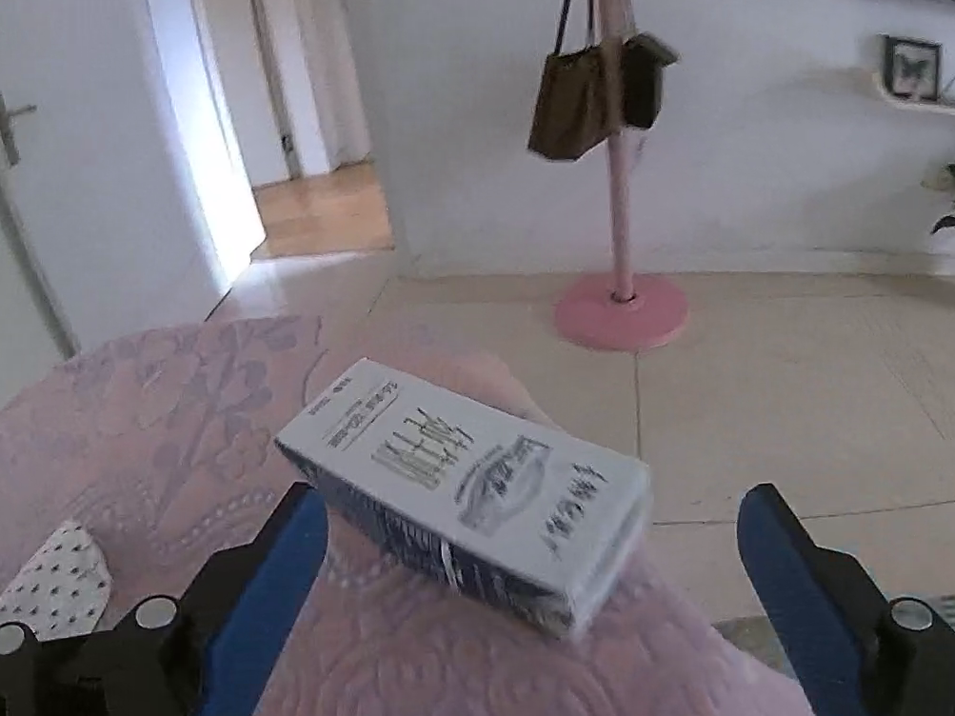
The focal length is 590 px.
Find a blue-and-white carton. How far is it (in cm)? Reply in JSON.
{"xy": [472, 486], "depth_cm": 18.3}
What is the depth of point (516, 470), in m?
0.185
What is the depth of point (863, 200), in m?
1.519
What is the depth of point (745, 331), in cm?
147.2
